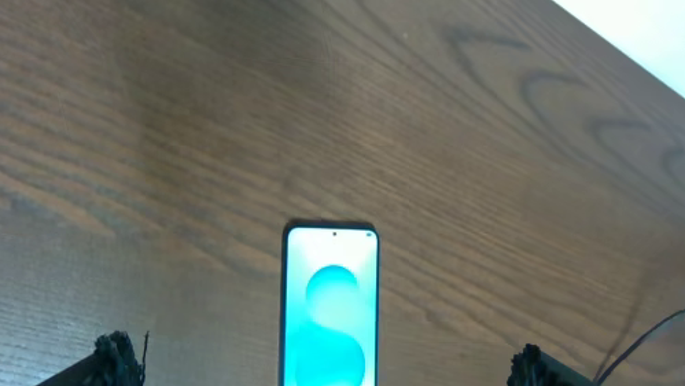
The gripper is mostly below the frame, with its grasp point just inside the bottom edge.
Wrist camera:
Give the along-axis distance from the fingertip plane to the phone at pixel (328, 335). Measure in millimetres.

178 mm

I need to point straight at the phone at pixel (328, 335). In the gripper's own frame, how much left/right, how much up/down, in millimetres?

right: 3 mm, then down: 144 mm

